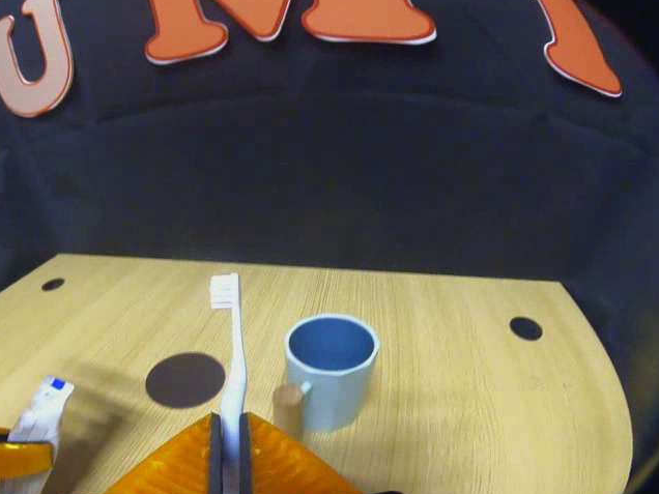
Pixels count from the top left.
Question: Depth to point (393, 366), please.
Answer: 372 millimetres

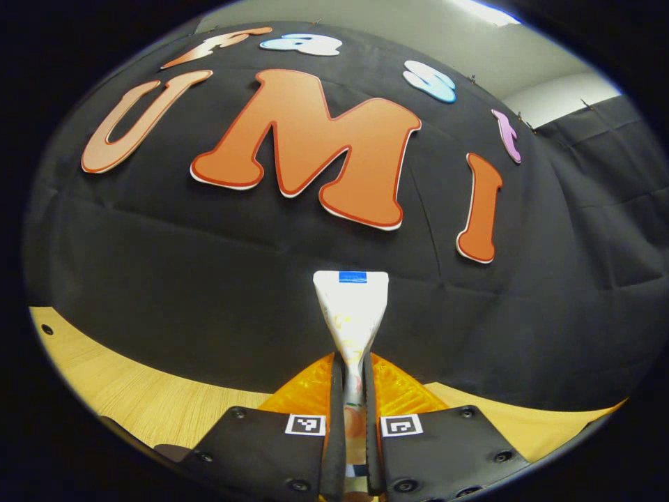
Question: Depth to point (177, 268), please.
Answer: 287 millimetres

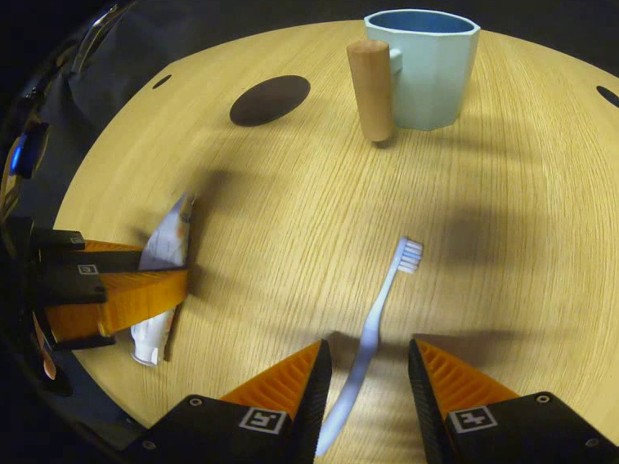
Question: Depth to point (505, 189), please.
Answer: 139 millimetres

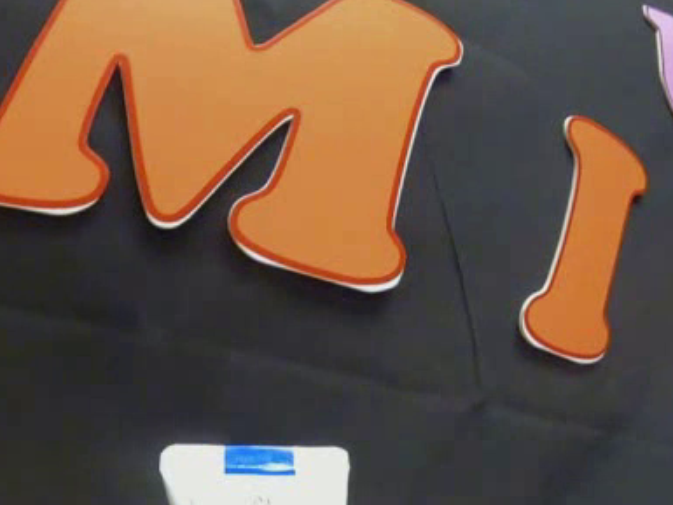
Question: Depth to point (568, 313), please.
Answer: 604 millimetres

